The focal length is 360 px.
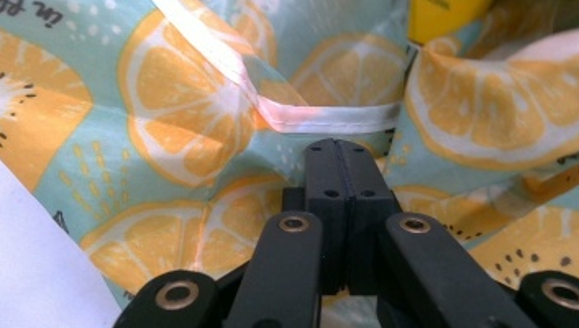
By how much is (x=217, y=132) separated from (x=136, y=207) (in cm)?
4.3

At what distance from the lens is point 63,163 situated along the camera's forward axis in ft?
0.438

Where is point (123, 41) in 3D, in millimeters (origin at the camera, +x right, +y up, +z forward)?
(-65, 48, 145)

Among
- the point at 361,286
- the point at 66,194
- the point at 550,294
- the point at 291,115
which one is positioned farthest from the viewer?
the point at 291,115

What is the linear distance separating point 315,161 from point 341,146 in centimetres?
2.3

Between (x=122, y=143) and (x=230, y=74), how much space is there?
0.051 metres

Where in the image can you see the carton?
[445,2]

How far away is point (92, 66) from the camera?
146 millimetres

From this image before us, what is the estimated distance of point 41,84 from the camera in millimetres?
148

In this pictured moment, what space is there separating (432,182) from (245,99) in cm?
8.3

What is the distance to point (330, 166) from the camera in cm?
10.8

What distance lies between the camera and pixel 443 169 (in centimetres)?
13.2

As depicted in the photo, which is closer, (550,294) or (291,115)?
(550,294)

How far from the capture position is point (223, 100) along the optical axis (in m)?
0.149

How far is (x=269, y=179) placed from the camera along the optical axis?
0.138 metres

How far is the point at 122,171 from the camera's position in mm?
138

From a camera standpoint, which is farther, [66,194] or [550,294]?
[66,194]

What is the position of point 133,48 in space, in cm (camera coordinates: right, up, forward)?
(-6.2, 4.6, 14.6)
